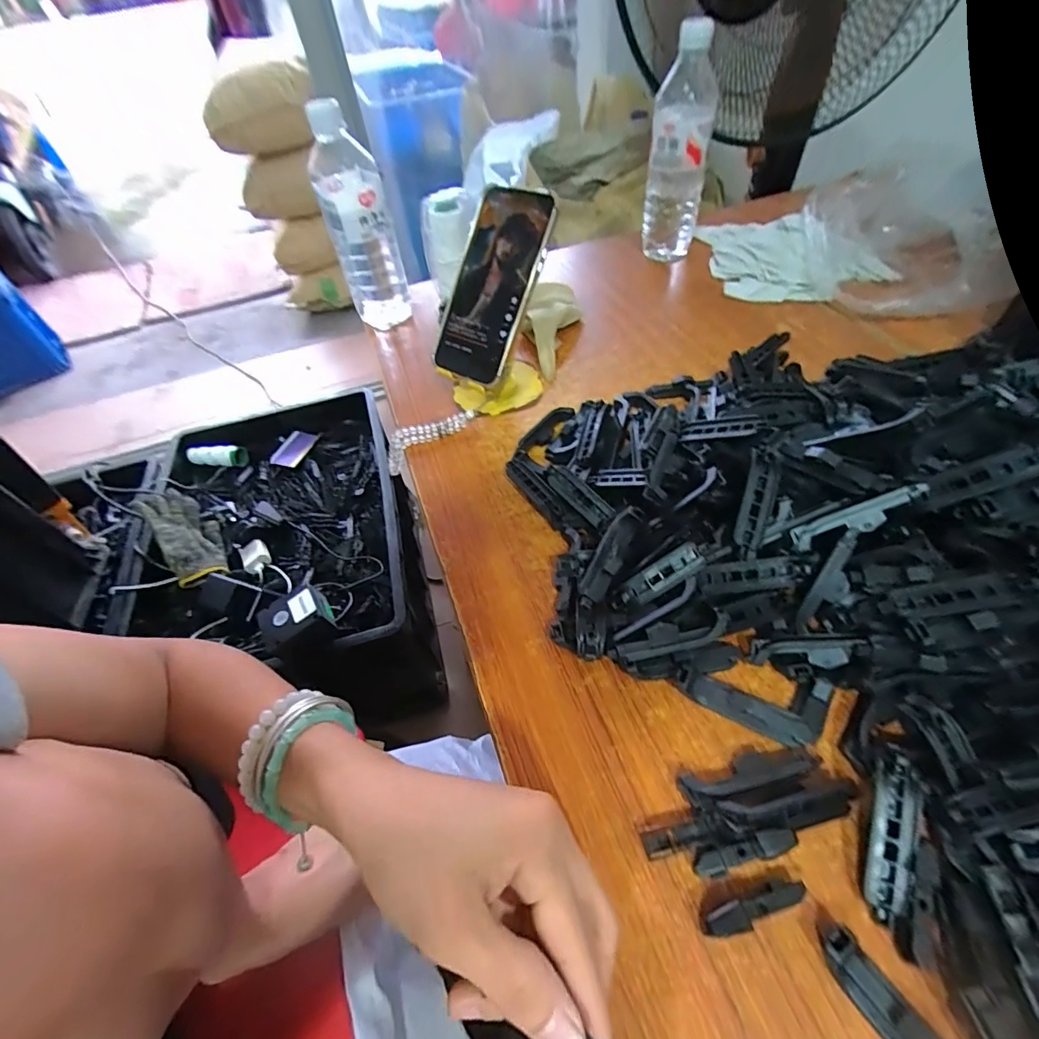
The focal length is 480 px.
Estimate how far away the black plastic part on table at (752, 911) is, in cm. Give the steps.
Opposite edges: (702, 930), (804, 885)
True size across the view ≈ 5.2 cm
Apparent size = sqrt((804 - 702)^2 + (930 - 885)^2) = 111 px
Distance from the camera = focal length * true size / apparent size = 480 * 5.2 / 111 = 22.5 cm
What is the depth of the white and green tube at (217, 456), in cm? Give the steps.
Opposite edges: (186, 456), (248, 456)
True size across the view ≈ 12.7 cm
Apparent size = 248 - 186 = 62 px
Distance from the camera = focal length * true size / apparent size = 480 * 12.7 / 62 = 98.3 cm
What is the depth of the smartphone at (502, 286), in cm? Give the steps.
Opposite edges: (526, 188), (464, 379)
True size across the view ≈ 18.2 cm
Apparent size = sqrt((526 - 464)^2 + (379 - 188)^2) = 201 px
Distance from the camera = focal length * true size / apparent size = 480 * 18.2 / 201 = 43.5 cm
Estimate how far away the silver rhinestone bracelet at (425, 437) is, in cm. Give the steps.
Opposite edges: (389, 472), (473, 411)
True size across the view ≈ 10.1 cm
Apparent size = sqrt((473 - 389)^2 + (472 - 411)^2) = 104 px
Distance from the camera = focal length * true size / apparent size = 480 * 10.1 / 104 = 46.6 cm
